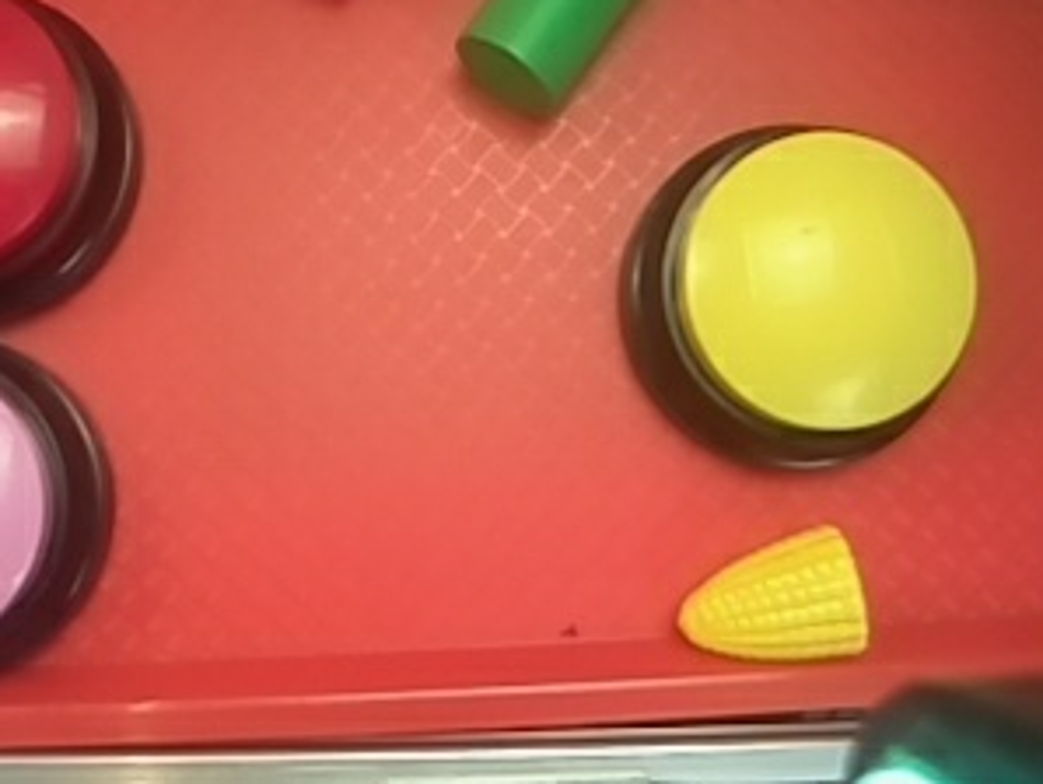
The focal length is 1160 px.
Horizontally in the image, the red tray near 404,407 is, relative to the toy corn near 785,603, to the left.
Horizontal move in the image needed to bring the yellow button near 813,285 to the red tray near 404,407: left.
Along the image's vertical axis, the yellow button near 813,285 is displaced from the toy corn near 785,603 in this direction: up.
